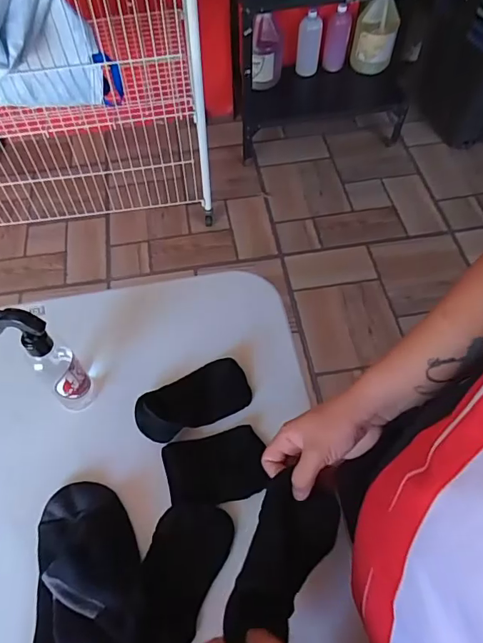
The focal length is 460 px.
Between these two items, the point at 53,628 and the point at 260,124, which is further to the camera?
the point at 260,124

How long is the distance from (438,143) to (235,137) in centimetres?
80.3

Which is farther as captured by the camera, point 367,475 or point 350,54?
point 350,54

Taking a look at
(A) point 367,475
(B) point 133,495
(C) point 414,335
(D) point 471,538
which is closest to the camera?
(D) point 471,538

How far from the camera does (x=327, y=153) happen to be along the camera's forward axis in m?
1.837

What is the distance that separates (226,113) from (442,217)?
3.231ft

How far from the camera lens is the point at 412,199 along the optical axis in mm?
1723

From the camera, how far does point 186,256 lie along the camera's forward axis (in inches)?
63.25

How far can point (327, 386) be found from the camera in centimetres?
138.3

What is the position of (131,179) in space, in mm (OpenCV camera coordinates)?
(-414, -534, 1691)

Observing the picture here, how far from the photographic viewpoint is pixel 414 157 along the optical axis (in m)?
1.839

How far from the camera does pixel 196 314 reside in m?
0.682

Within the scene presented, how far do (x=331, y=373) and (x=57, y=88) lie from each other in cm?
109.5

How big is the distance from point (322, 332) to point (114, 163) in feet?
3.449

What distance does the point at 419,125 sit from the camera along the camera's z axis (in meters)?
1.852

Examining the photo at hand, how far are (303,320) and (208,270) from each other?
1.187ft

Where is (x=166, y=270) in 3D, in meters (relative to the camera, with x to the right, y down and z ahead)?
(-0.262, -0.180, 1.573)

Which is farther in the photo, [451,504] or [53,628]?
[53,628]

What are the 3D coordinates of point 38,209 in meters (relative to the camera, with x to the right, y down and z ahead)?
(-0.735, -0.407, 1.611)

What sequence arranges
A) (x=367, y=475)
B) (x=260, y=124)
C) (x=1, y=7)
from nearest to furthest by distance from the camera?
(x=367, y=475)
(x=1, y=7)
(x=260, y=124)

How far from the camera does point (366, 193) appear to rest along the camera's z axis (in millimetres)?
1752

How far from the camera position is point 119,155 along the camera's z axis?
69.06 inches

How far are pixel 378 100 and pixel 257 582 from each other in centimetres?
178.7
